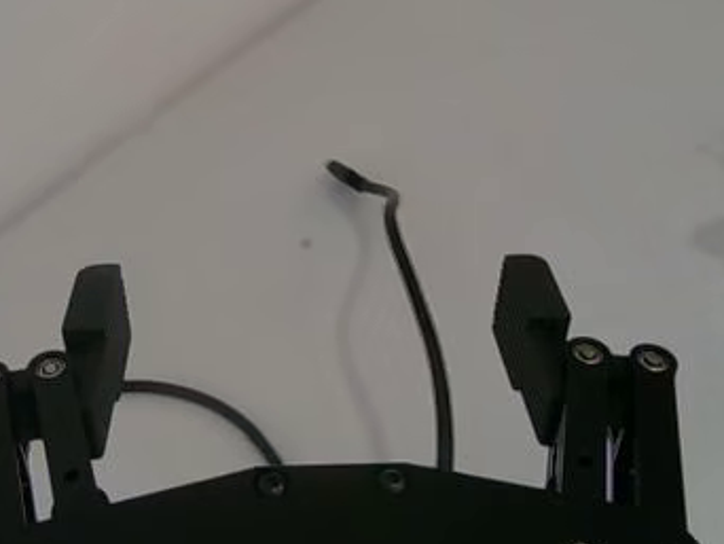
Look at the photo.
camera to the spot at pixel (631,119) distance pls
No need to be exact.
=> 0.37 meters, roughly.
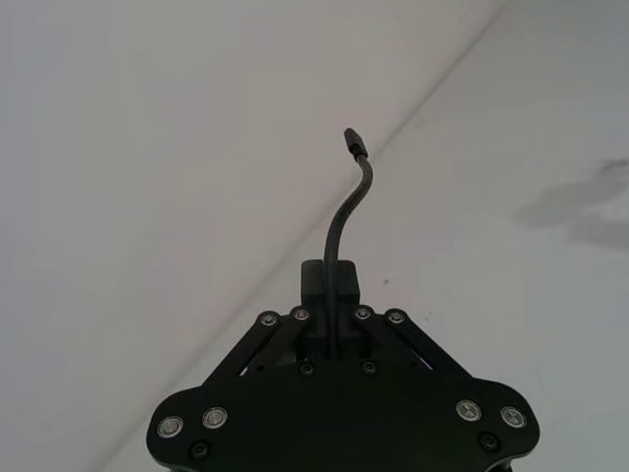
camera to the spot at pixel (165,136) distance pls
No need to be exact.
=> 0.42 meters, roughly.
